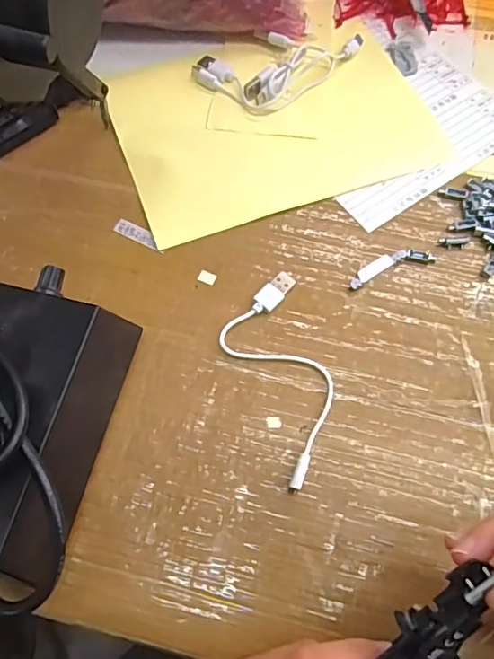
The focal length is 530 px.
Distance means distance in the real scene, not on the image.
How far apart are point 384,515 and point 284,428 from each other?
0.07m

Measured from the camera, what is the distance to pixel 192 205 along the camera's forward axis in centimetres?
35.2

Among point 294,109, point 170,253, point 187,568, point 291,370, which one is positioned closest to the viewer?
point 187,568

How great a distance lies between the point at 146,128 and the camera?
0.38 meters

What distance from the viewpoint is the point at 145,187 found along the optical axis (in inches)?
14.08

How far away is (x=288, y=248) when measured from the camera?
0.34m

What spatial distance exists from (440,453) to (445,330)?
74 mm

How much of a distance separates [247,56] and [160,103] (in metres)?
0.08

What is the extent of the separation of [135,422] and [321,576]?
125mm

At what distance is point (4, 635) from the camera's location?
749 mm

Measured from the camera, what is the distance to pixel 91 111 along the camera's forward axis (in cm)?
38.4

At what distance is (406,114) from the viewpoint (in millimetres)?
381

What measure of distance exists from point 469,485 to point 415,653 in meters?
0.10

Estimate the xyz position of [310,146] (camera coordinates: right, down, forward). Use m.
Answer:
(0.045, -0.128, 0.371)

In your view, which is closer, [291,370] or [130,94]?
[291,370]

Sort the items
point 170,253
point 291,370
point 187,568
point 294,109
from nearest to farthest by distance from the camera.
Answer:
point 187,568 → point 291,370 → point 170,253 → point 294,109

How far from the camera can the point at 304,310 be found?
31.8 cm

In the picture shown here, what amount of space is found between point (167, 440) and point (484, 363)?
185 millimetres

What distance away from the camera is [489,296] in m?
0.32

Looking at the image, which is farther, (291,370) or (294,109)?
(294,109)

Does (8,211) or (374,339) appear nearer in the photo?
(374,339)

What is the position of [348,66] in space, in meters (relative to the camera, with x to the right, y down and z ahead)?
(0.076, -0.198, 0.399)

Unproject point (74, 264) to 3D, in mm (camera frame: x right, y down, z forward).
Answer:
(-108, -41, 332)
